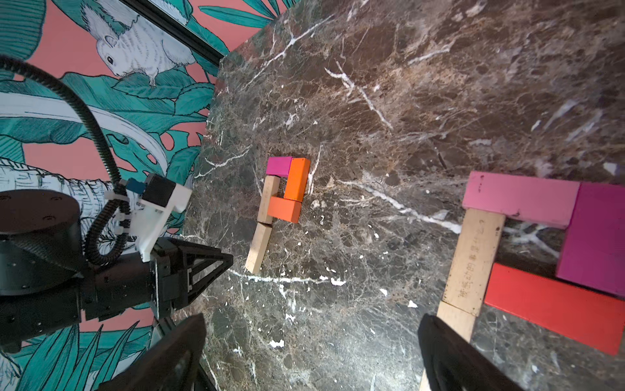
With respect to the gripper, is the red block @ x=511, y=296 located on the left or on the right? Answer: right
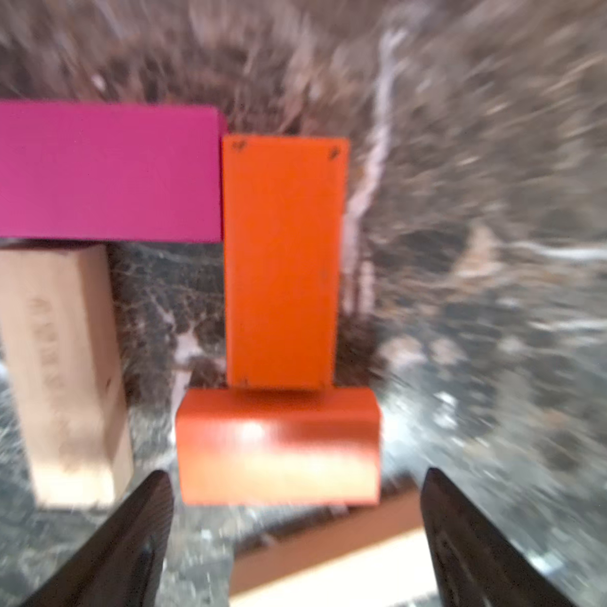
With respect to the gripper, is the pink block @ x=80, y=171 located on the left or on the right? Answer: left
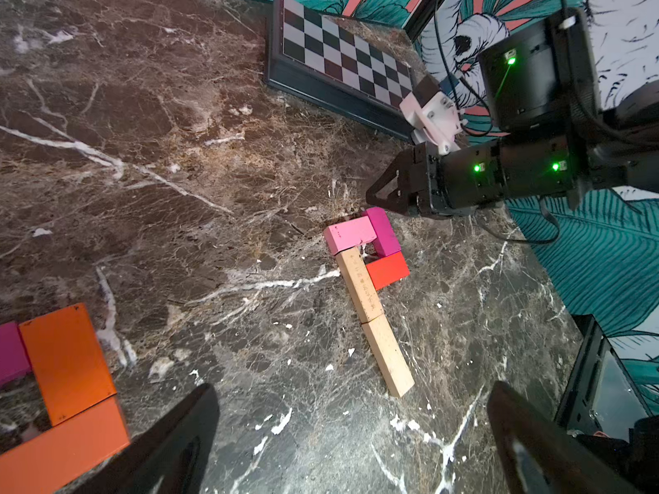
With respect to the gripper, is the magenta block @ x=386, y=244 located on the left or on the right? Answer: right
